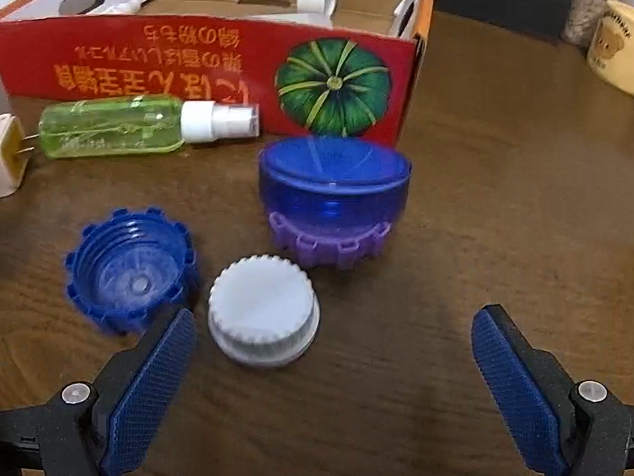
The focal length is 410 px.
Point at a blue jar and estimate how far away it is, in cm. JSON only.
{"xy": [334, 204], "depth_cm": 15.0}
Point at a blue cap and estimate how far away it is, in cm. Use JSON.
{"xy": [133, 271], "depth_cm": 15.0}
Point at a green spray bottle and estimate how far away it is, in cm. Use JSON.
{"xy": [127, 137], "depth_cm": 19.5}
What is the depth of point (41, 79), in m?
0.24
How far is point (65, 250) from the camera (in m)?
0.16
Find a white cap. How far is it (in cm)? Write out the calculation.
Pixel: (264, 311)
Endpoints: (208, 311), (320, 311)
Size in the image = 320 - 208 = 112 px
True size ≈ 3.9 cm
Distance = focal length × true size / size in the image = 410 × 3.9 / 112 = 14.3 cm
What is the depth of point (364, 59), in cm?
18.5
